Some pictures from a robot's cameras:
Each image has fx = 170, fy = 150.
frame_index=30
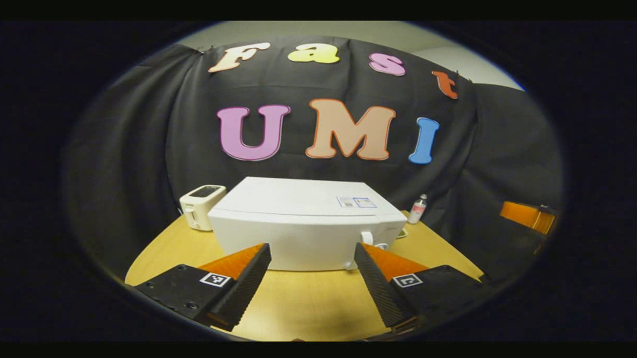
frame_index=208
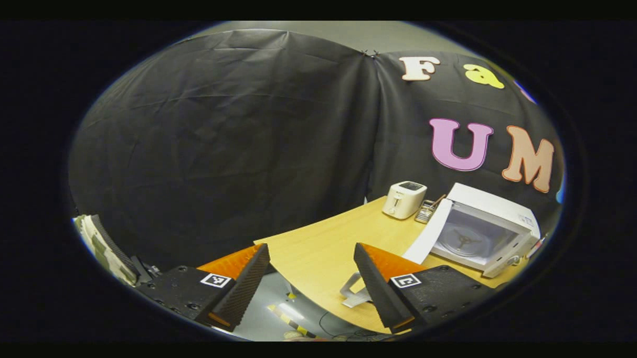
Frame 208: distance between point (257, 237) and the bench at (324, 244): 38.9 centimetres
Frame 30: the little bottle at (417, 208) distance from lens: 64.0 centimetres
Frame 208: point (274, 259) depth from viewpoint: 40.5 centimetres
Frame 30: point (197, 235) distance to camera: 48.0 centimetres
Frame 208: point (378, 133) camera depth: 89.7 centimetres
